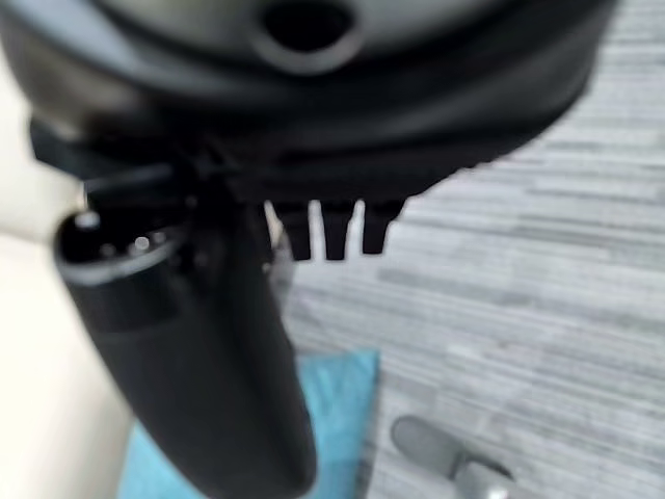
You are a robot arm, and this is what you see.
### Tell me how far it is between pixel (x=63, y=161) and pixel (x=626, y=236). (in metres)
Around 0.790 m

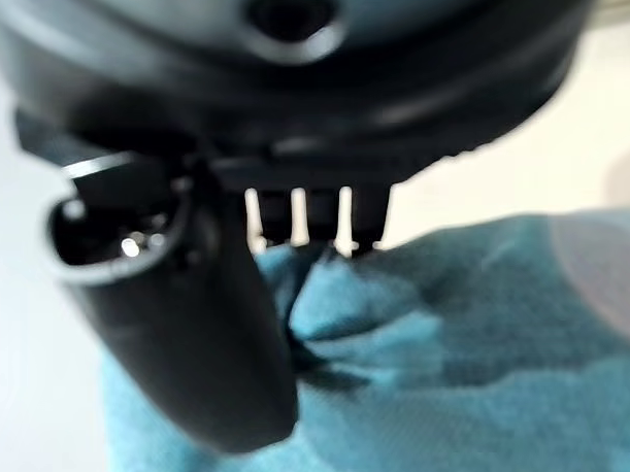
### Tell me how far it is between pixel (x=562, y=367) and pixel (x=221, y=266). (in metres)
Around 0.108 m

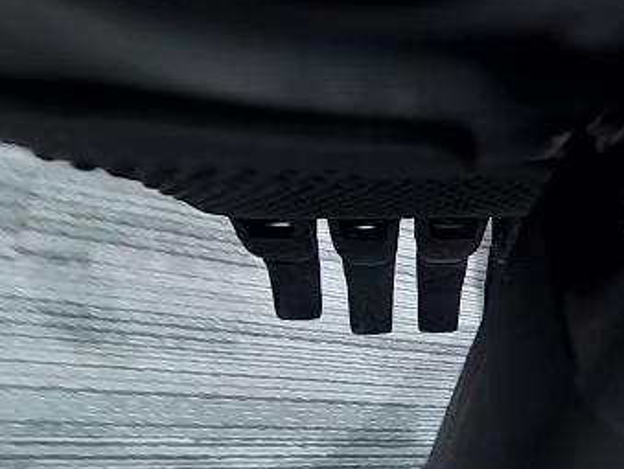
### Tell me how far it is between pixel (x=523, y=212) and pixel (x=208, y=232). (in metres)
Around 0.421 m

